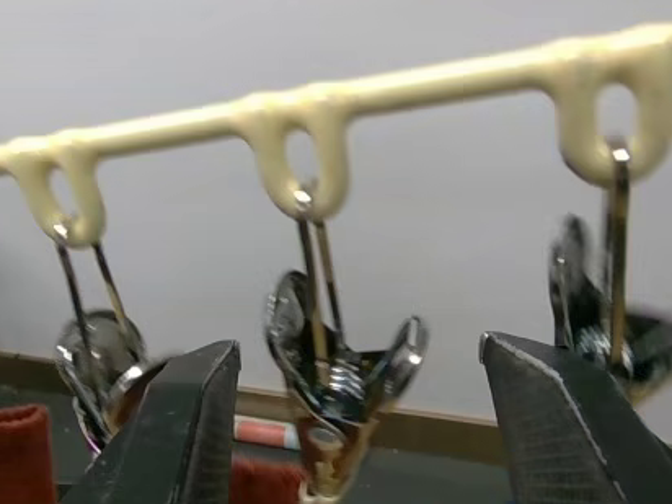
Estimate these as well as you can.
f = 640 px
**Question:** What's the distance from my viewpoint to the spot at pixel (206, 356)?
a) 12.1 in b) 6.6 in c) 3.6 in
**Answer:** c) 3.6 in

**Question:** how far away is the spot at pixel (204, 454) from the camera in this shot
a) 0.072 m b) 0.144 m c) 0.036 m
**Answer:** a) 0.072 m

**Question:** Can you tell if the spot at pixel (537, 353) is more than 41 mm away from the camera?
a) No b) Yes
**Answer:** b) Yes

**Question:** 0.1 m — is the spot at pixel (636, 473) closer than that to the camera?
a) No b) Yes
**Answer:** b) Yes

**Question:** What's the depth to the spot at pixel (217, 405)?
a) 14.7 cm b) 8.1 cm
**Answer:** b) 8.1 cm

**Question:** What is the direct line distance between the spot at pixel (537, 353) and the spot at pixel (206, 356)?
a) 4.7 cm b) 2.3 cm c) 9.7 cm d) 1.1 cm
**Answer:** a) 4.7 cm

